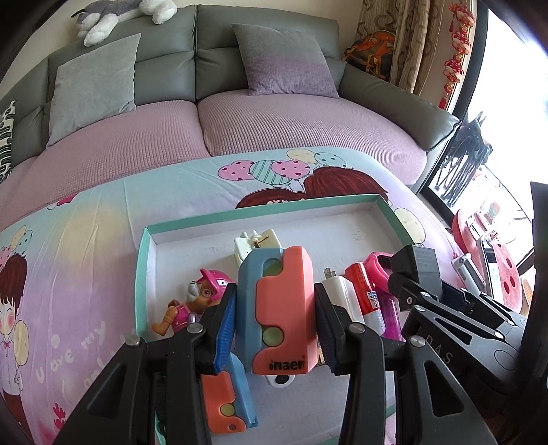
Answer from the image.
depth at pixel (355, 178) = 32 centimeters.
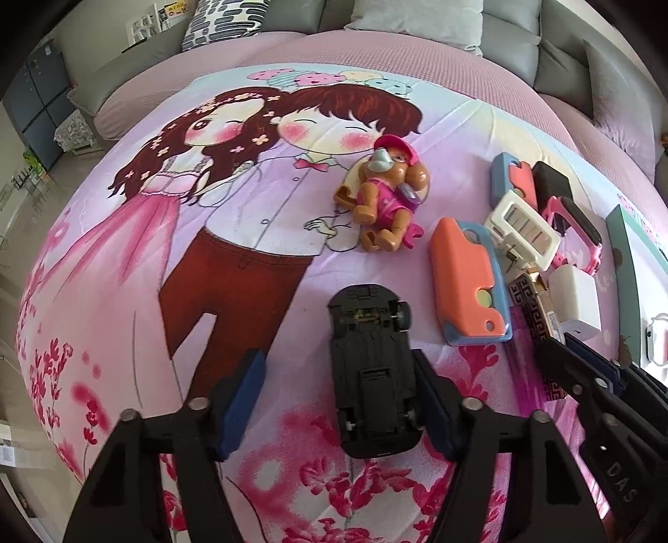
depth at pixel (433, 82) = 26 centimeters.
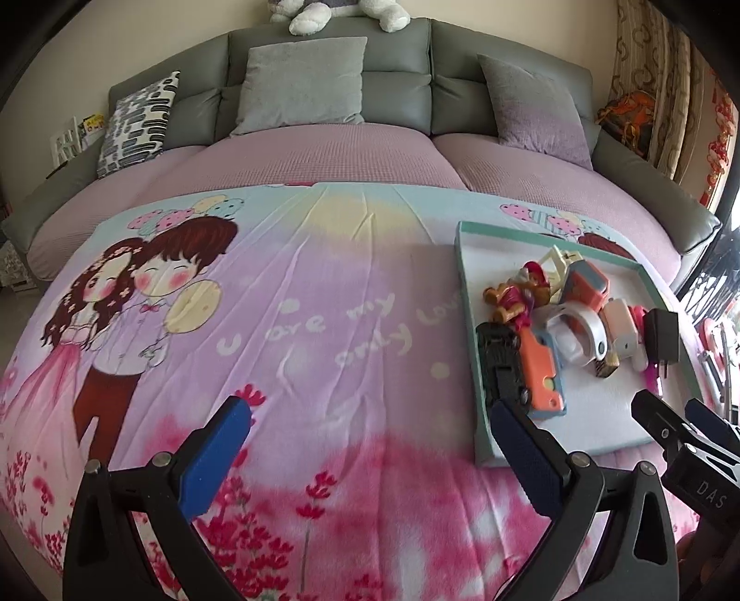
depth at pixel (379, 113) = 73 centimeters.
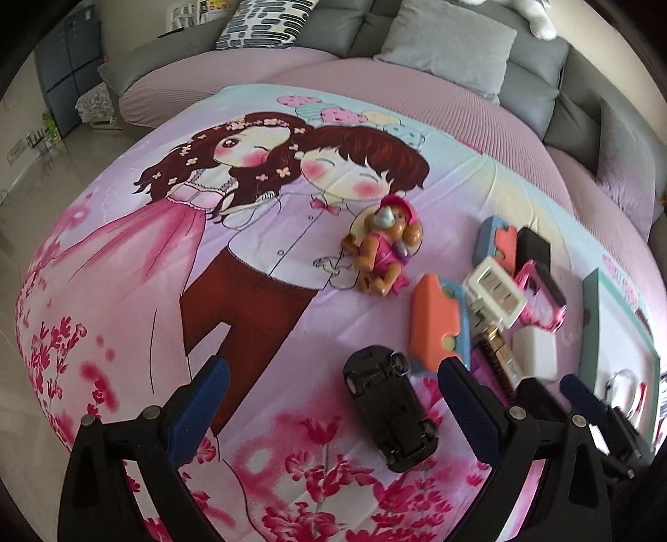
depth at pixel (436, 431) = 12 centimeters.
